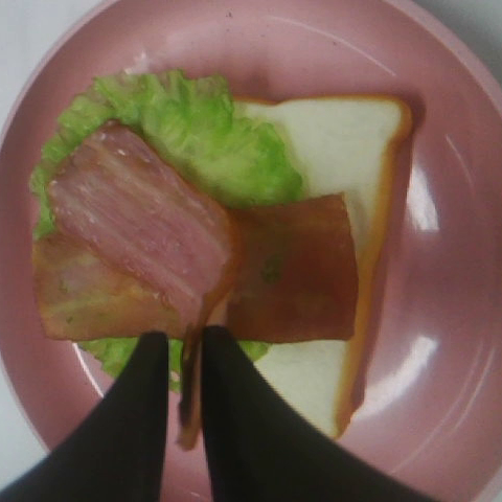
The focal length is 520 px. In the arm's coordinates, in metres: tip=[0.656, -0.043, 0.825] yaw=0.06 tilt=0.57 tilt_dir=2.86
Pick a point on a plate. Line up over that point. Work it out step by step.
Plate: pixel (431, 423)
Going straight down, the gripper lands at: (256, 306)
Offset right in the picture ≈ 0.051 m
Offset up in the picture ≈ -0.036 m
Picture right, in the arm's axes = (cos(yaw), sin(yaw)) = (cos(0.06), sin(0.06)) = (0.998, 0.060)
Picture up, in the arm's axes = (-sin(yaw), cos(yaw)) = (-0.060, 0.998)
Move = offset right × picture right + offset up × picture up = 0.051 × (0.998, 0.060) + (-0.036) × (-0.060, 0.998) = (0.053, -0.033) m
Target = tip + move = (0.656, -0.043) + (0.053, -0.033) = (0.709, -0.076) m
Distance to move = √(0.053² + (-0.033)²) = 0.062 m
Lined up already (within 0.02 m)? 0.062 ≥ 0.02, so no
